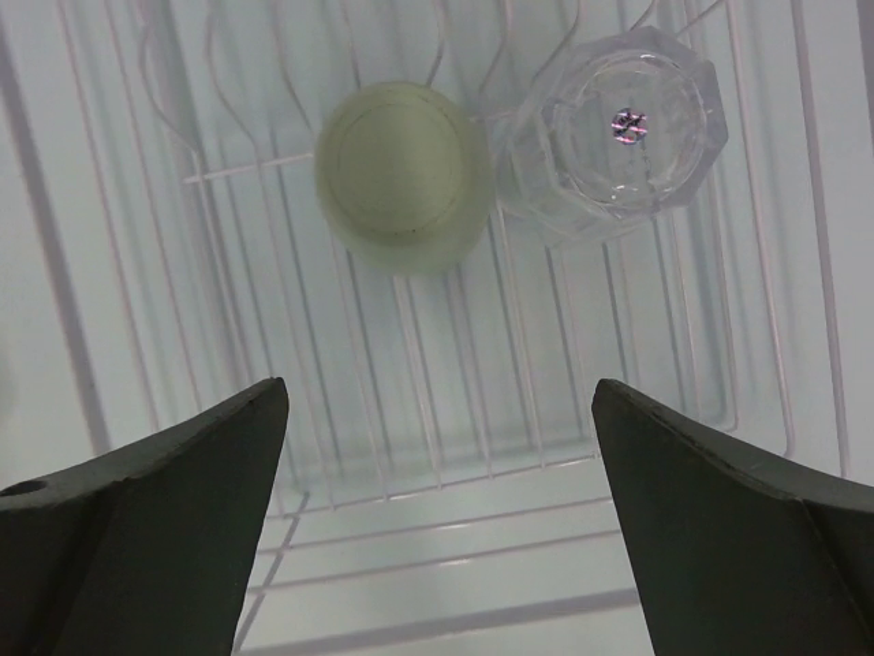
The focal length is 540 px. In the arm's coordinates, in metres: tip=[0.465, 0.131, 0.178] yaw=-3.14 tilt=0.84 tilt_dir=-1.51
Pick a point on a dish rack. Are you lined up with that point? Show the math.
Dish rack: at (441, 390)
Where the gripper would land if it went straight down: (461, 347)
Offset right in the picture ≈ -0.011 m
Offset up in the picture ≈ -0.025 m
Picture right, in the arm's axes = (cos(yaw), sin(yaw)) = (cos(-3.14), sin(-3.14)) = (-1.000, -0.002)
Picture up, in the arm's axes = (-sin(yaw), cos(yaw)) = (0.002, -1.000)
Move = offset right * picture right + offset up * picture up = -0.011 * (-1.000, -0.002) + (-0.025) * (0.002, -1.000) = (0.011, 0.025) m
Goal = tip + move = (0.465, 0.131) + (0.011, 0.025) = (0.476, 0.156) m
Length of the move = sqrt(0.011^2 + 0.025^2) = 0.027 m
Lined up (within 0.02 m)? 0.027 >= 0.02, so no
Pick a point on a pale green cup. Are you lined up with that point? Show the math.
Pale green cup: at (404, 187)
Where the gripper would land if it went straight down: (461, 347)
Offset right in the picture ≈ -0.012 m
Offset up in the picture ≈ 0.062 m
Picture right, in the arm's axes = (cos(yaw), sin(yaw)) = (cos(-3.14), sin(-3.14)) = (-1.000, -0.002)
Picture up, in the arm's axes = (-sin(yaw), cos(yaw)) = (0.002, -1.000)
Move = offset right * picture right + offset up * picture up = -0.012 * (-1.000, -0.002) + 0.062 * (0.002, -1.000) = (0.012, -0.062) m
Goal = tip + move = (0.465, 0.131) + (0.012, -0.062) = (0.477, 0.069) m
Length of the move = sqrt(0.012^2 + (-0.062)^2) = 0.063 m
Lined up (within 0.02 m)? 0.063 >= 0.02, so no
